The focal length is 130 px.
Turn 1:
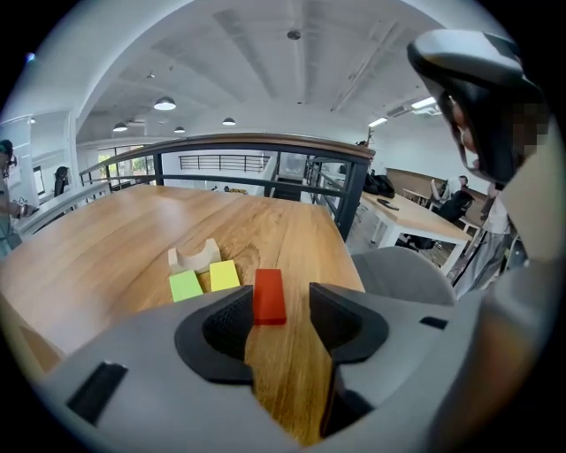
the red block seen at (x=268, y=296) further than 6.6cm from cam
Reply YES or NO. YES.
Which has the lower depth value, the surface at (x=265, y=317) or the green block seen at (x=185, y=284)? The surface at (x=265, y=317).
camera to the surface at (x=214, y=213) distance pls Approx. 29.7cm.
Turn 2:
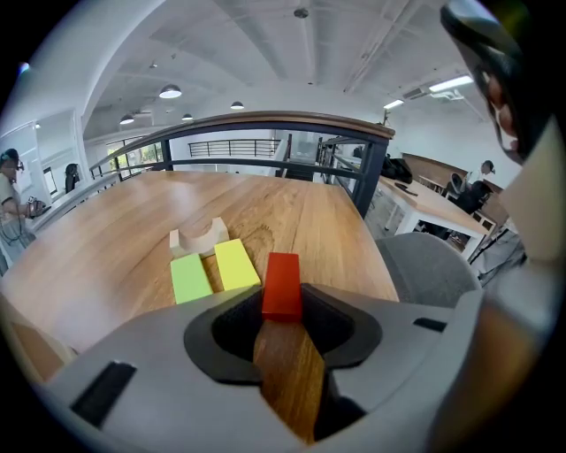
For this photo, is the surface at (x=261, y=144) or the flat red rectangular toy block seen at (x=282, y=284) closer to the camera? The flat red rectangular toy block seen at (x=282, y=284).
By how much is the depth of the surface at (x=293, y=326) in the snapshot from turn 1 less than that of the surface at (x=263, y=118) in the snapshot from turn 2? 37.8cm.
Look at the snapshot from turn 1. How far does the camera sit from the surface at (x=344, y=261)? Approx. 19.4cm.
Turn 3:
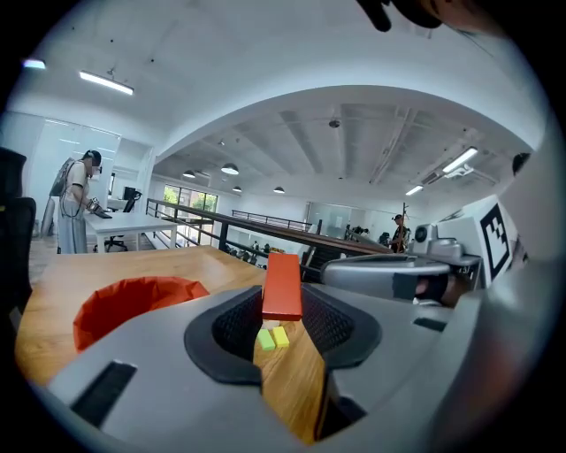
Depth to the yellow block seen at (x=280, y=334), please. Approx. 28.8cm.
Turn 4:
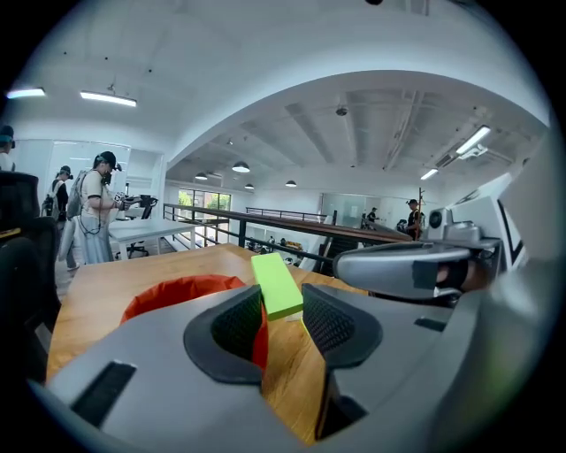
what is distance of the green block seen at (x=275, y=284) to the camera Approx. 10.5cm.
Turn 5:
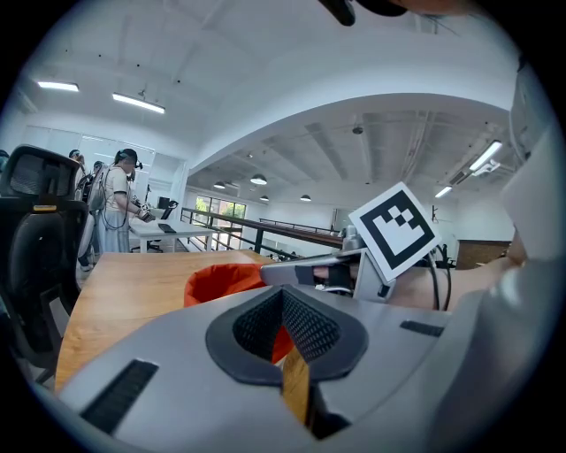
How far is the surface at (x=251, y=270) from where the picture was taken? Approx. 27.5cm.
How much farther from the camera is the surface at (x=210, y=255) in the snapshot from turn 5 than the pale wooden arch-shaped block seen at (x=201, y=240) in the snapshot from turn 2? 65.2cm.
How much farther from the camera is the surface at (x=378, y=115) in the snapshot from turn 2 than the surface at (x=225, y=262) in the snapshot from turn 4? 293.3cm.
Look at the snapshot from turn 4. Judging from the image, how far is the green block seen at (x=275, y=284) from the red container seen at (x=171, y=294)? Approx. 18.7cm.
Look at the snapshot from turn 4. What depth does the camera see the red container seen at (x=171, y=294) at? Approx. 16.0cm.
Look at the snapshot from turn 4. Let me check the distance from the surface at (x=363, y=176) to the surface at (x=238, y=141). Approx. 509.6cm.
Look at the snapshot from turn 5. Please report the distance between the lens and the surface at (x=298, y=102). Approx. 112.3cm.
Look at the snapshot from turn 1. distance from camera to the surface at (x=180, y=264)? Approx. 12.7cm.
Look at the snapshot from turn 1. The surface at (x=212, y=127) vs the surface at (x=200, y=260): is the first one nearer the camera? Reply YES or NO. NO.
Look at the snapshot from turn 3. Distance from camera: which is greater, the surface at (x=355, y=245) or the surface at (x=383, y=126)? The surface at (x=383, y=126).
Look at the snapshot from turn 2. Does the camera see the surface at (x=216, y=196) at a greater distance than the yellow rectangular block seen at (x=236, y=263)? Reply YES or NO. YES.
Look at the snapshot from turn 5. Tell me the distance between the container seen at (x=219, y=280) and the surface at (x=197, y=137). Approx. 448.3cm.
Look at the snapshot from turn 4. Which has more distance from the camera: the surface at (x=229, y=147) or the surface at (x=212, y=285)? The surface at (x=229, y=147).
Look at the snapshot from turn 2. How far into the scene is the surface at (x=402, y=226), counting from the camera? Approx. 49.8cm.
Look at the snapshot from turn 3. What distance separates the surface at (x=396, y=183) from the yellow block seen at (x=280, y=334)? Approx. 677.1cm.
